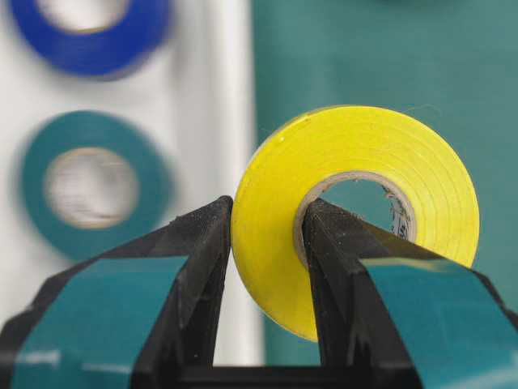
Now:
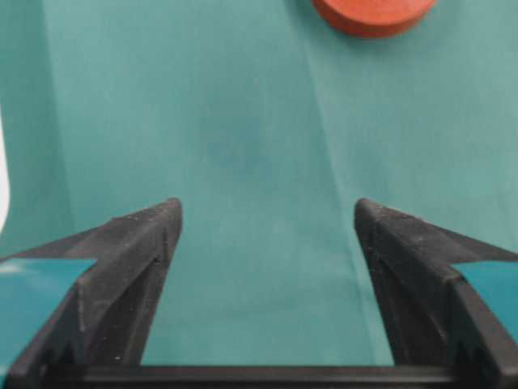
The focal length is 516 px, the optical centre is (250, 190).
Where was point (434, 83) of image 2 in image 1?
out of view
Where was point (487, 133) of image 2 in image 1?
out of view
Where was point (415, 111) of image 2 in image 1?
out of view
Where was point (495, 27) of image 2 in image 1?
out of view
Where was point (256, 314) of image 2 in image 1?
out of view
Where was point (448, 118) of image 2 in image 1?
out of view
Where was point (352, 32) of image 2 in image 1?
out of view
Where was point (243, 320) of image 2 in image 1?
out of view
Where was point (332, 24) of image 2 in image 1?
out of view
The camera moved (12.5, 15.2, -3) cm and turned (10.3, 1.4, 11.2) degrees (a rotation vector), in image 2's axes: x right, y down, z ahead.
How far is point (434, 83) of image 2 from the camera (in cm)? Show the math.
Match in image 1: out of view, so can't triangulate
Depth by eye: about 27.0 cm
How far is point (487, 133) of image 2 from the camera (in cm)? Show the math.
Match in image 1: out of view, so can't triangulate
Depth by eye: about 26.6 cm
